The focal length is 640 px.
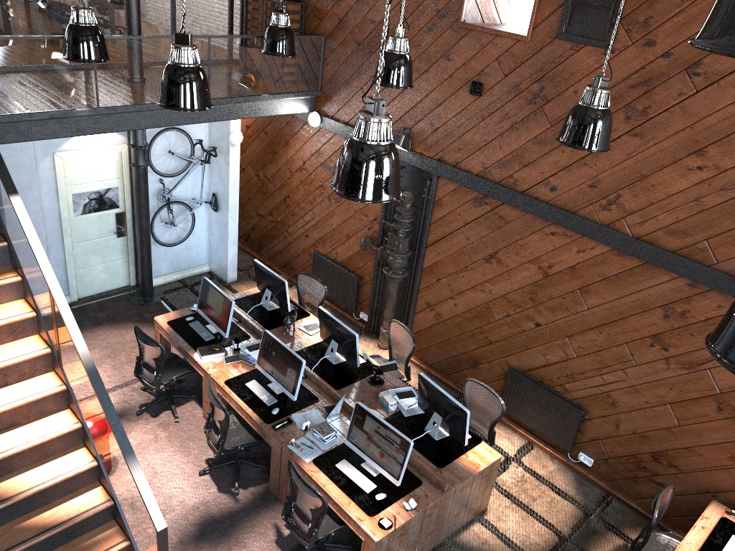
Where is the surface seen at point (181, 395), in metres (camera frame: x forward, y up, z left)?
(7.61, -1.44, 2.23)

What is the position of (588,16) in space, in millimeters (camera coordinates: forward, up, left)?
(6032, 2459, -2099)

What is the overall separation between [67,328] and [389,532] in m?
3.10

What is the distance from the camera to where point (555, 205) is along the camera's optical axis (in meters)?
6.78

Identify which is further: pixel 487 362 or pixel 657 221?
pixel 487 362

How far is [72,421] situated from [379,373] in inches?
126

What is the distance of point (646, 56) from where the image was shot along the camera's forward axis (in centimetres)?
575

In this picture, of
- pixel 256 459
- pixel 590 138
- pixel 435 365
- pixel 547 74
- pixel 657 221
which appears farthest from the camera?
pixel 435 365

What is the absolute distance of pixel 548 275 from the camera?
278 inches

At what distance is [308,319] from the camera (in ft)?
27.1

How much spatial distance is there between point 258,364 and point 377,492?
6.72ft

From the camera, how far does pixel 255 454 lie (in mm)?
7036

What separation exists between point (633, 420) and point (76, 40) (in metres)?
6.81

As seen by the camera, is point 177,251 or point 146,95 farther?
point 177,251

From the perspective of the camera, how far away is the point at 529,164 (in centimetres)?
688

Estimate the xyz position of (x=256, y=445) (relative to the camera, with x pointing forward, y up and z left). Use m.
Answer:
(7.13, -1.91, 1.24)

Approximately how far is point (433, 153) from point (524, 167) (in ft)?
4.23

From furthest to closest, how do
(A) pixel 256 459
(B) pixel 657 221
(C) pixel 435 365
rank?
(C) pixel 435 365
(A) pixel 256 459
(B) pixel 657 221

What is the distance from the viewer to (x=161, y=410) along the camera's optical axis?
24.6 feet

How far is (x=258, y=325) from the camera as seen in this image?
7.99m

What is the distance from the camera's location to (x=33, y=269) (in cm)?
521

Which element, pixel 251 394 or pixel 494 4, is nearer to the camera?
pixel 251 394

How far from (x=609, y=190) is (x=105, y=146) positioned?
6.52 metres
